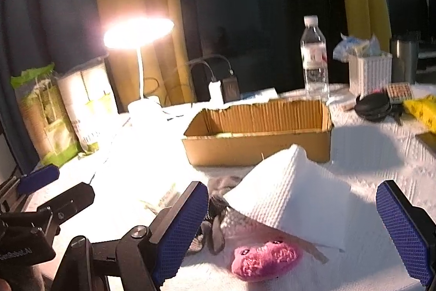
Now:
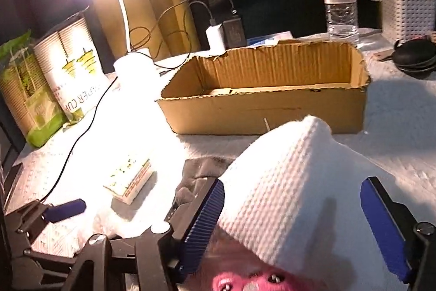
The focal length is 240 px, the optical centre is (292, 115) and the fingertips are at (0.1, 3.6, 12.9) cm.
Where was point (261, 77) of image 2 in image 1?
[255, 125]
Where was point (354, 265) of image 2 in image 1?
[327, 236]
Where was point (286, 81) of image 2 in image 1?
[274, 128]
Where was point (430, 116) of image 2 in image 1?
[381, 148]
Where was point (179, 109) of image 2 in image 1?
[198, 146]
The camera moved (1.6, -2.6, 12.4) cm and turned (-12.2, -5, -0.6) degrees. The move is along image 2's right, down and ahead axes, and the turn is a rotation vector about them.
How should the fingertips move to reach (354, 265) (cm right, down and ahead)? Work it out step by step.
Match in image 1: (327, 236)
Lens distortion: too large to triangulate
Estimated depth ≈ 14.1 cm
Right of the camera ≈ 4.4 cm
Down from the camera ≈ 10.5 cm
From the fingertips = (right, down, depth) - fingertips = (4.4, 10.5, 14.1) - (0.1, 3.6, 12.9) = (4.3, 6.9, 1.2) cm
If I closed now, would that point be between the fingertips? no
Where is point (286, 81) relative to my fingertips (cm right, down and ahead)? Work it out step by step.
Match in image 1: (274, 128)
Lens distortion: small
With the camera's turn undone = (274, 128) rotated by (12.2, 5, 0.6) degrees = (295, 76)
Parallax in x = 295 - 286 = 9 px, too small to triangulate
Estimated depth ≈ 37.3 cm
Right of the camera = (x - centre x) × depth / focal length = (286 - 292) × 37.3 / 240 = -0.9 cm
Down from the camera = (y - centre y) × depth / focal length = (81 - 115) × 37.3 / 240 = -5.3 cm
From the fingertips = (right, down, depth) - fingertips = (-0.9, -5.3, 37.3) - (0.1, 3.6, 12.9) = (-1.0, -8.9, 24.4) cm
If I closed now, would that point be between the fingertips? no
